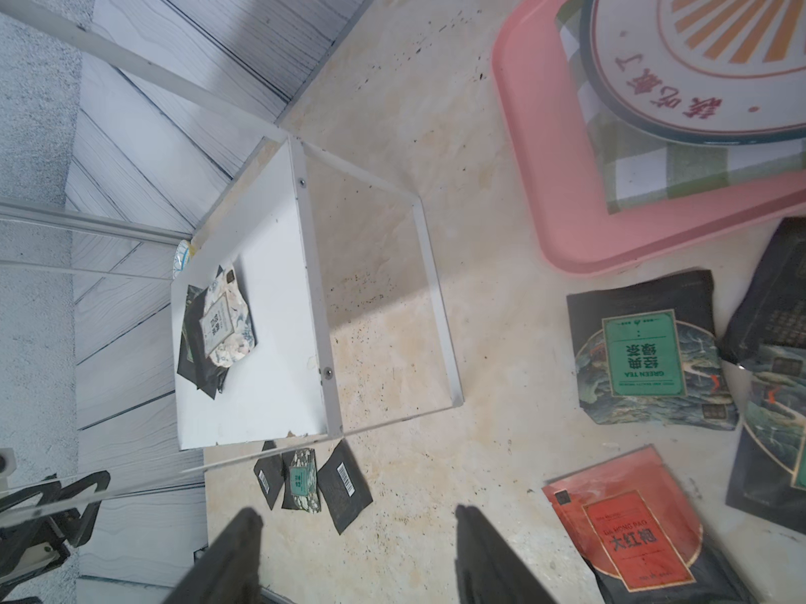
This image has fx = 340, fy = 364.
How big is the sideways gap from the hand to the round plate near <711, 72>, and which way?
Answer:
right 0.193 m
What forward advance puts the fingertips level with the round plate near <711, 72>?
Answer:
about 0.166 m
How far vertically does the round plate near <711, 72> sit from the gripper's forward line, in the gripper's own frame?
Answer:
up 0.120 m
